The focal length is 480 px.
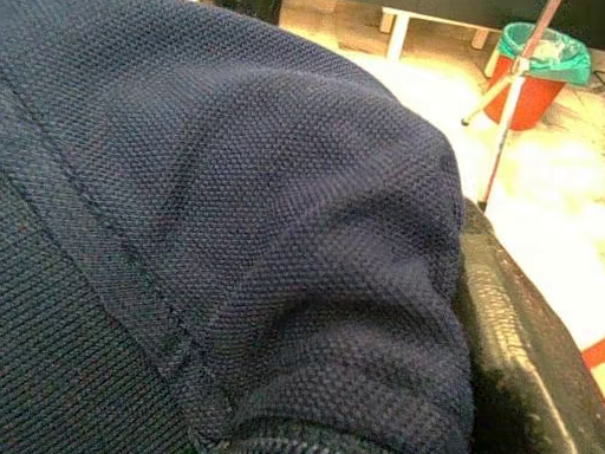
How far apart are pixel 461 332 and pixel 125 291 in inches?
1.82

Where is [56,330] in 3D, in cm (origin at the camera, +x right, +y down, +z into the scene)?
(-3.3, 1.4, 6.6)

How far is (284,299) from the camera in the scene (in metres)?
0.061

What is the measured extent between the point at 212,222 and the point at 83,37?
37 millimetres

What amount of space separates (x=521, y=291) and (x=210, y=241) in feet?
0.148

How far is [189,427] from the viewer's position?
2.69 inches

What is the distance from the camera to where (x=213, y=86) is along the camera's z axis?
0.239ft

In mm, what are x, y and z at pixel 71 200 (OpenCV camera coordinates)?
(-32, -4, 68)

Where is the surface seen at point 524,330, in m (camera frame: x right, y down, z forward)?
(0.029, 0.014, 0.061)

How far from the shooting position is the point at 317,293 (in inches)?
2.33

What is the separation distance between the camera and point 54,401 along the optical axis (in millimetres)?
66

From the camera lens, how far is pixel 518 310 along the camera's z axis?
6.3 cm

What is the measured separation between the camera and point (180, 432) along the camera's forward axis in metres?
0.069

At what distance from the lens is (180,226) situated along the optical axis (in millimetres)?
69

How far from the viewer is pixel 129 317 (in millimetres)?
68

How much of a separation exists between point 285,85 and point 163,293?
0.114ft

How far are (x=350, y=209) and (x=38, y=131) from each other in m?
0.046

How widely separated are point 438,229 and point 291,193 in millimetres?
20
